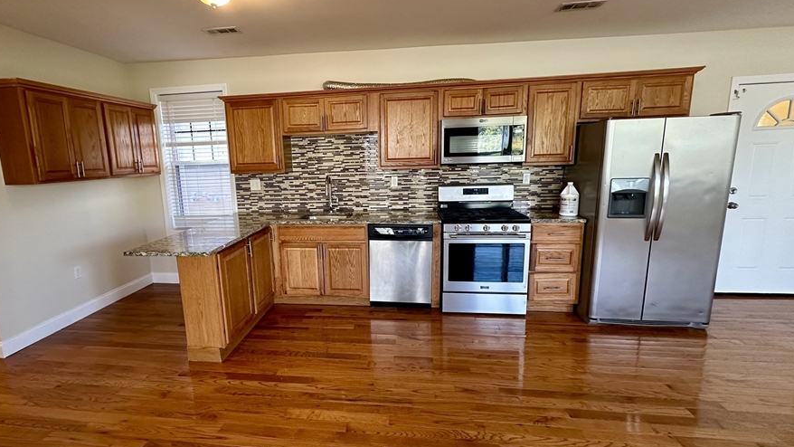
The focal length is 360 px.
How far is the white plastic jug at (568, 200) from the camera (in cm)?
339.5
